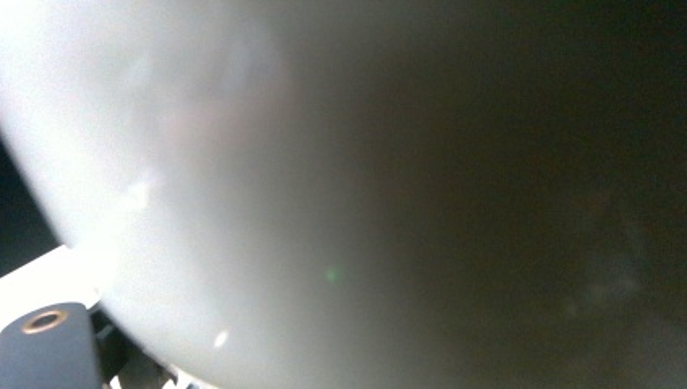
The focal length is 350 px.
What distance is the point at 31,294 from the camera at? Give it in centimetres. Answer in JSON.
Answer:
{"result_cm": 39}
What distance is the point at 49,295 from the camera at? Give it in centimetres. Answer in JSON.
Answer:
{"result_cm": 39}
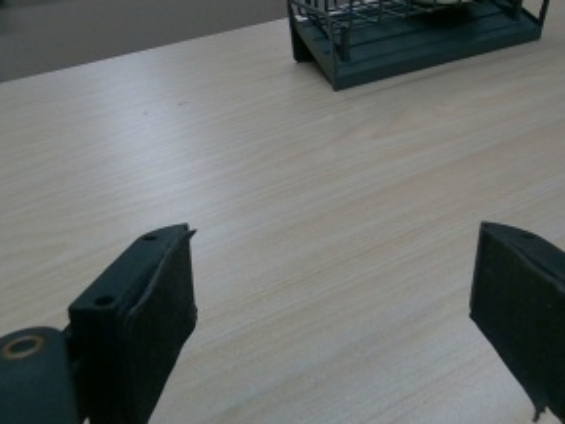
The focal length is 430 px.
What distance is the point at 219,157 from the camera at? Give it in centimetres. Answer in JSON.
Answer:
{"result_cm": 32}
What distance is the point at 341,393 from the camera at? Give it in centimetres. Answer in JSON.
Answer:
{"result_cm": 16}
